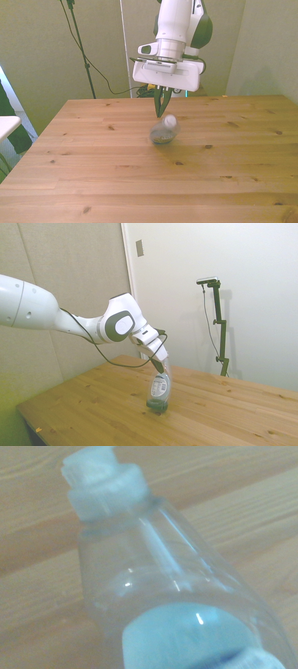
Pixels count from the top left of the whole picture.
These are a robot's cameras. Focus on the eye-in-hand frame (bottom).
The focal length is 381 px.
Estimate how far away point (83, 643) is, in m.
0.295
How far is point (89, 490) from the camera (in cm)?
33.8
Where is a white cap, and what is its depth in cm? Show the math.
Pixel: (102, 483)
Endpoints: (68, 494), (138, 466)
Apparent size = √((138 − 68)² + (494 − 466)²) = 75 px
True size ≈ 6.9 cm
Distance from the camera = focal length × true size / apparent size = 381 × 6.9 / 75 = 35.1 cm
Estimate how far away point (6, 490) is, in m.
0.346
